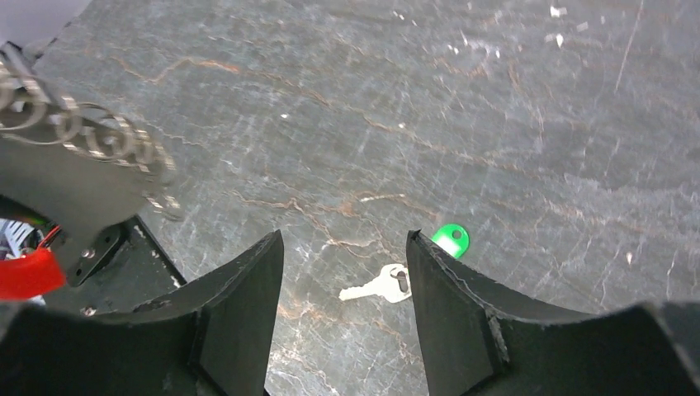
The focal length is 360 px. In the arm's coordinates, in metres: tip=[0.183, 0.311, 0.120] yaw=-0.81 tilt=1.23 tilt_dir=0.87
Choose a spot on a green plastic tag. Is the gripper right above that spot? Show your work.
Green plastic tag: at (451, 238)
Where the gripper would land: (392, 271)
Gap right in the picture ~ 0.040 m
Gap up in the picture ~ 0.020 m
Picture right, in the arm's axes = (cos(yaw), sin(yaw)) = (cos(-0.81), sin(-0.81)) = (0.689, -0.724)
Picture up, in the arm's axes = (-sin(yaw), cos(yaw)) = (0.724, 0.689)
Move = gap right * picture right + gap up * picture up = 0.040 * (0.689, -0.724) + 0.020 * (0.724, 0.689) = (0.042, -0.015) m
New position = tip + move = (0.183, 0.311) + (0.042, -0.015) = (0.225, 0.296) m
Length of the move = sqrt(0.042**2 + (-0.015)**2) = 0.045 m
Lined up (within 0.02 m)? 0.045 >= 0.02, so no
